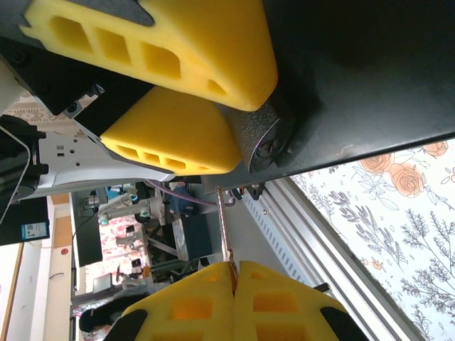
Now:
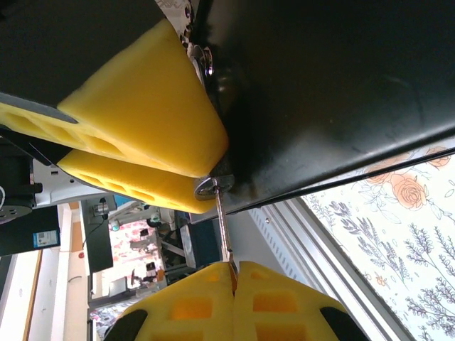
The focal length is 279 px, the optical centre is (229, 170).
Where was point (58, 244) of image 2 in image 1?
[47, 237]
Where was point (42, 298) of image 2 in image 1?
[22, 294]
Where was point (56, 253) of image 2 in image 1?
[37, 249]
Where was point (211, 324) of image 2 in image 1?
on the gripper
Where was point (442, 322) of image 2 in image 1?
[434, 299]
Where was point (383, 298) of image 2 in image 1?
[379, 281]
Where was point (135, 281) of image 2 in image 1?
[120, 278]
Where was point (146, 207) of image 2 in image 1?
[134, 201]
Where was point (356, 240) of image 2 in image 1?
[354, 227]
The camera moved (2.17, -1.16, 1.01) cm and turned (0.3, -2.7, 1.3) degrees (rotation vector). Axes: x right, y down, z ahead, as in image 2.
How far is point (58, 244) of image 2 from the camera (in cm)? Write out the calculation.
In image 1: (47, 237)
Lens distortion: small
Corrected for the turn = (47, 237) rotated by (-0.3, 2.7, -1.3) degrees = (66, 240)
Disparity in x = 66 - 58 = 8 px, too small to triangulate
Estimated depth ≈ 91.3 cm
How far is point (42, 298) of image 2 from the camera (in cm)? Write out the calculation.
In image 1: (22, 294)
Lens distortion: small
Corrected for the turn = (22, 294) rotated by (-0.3, 2.7, -1.3) degrees = (44, 296)
Disparity in x = 44 - 42 = 2 px, too small to triangulate
Estimated depth ≈ 425.4 cm
